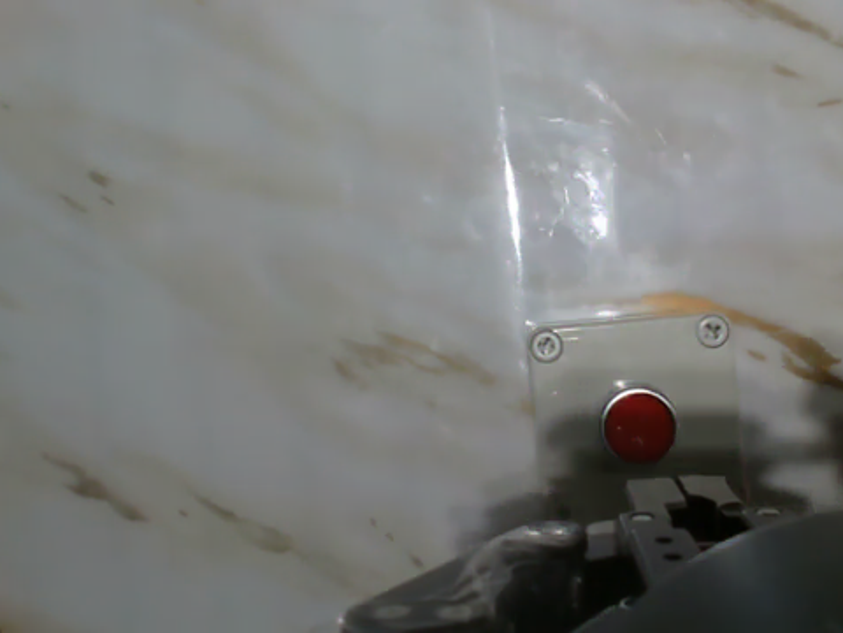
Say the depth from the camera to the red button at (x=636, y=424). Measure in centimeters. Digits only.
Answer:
27.5
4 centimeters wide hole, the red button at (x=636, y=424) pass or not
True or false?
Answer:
true
